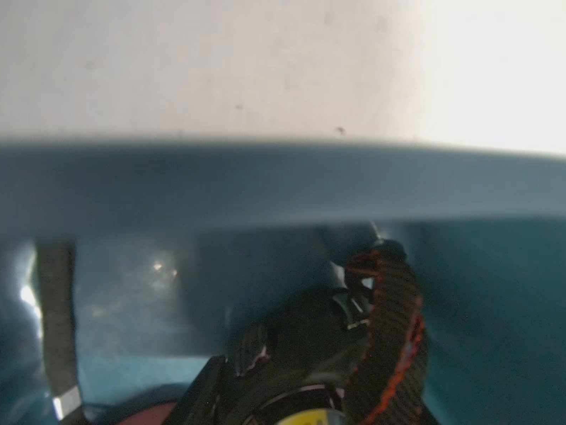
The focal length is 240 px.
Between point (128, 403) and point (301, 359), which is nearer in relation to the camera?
point (301, 359)

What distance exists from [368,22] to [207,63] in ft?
0.17

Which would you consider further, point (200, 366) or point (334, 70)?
point (200, 366)

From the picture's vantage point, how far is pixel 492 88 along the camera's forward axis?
0.10 metres

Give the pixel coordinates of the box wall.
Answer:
(258, 191)

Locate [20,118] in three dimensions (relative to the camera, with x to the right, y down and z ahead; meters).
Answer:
(-0.072, -0.024, 0.066)

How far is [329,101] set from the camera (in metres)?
0.09

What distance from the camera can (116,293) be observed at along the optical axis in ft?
0.27

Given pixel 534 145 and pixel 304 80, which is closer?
pixel 304 80

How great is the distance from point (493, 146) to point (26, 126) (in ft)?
0.56

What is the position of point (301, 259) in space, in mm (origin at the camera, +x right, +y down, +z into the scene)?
(8, 18, 97)

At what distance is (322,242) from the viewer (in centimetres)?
9.6

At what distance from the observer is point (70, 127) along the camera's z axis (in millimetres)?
69

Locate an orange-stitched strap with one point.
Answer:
(396,332)

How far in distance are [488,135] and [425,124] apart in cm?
3.3

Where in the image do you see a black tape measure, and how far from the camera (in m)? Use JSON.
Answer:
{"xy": [299, 353], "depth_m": 0.074}

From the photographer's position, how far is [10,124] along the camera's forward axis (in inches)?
2.61

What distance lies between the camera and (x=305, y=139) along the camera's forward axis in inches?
3.41

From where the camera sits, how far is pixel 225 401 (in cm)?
7.3

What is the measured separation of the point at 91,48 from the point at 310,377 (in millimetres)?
106
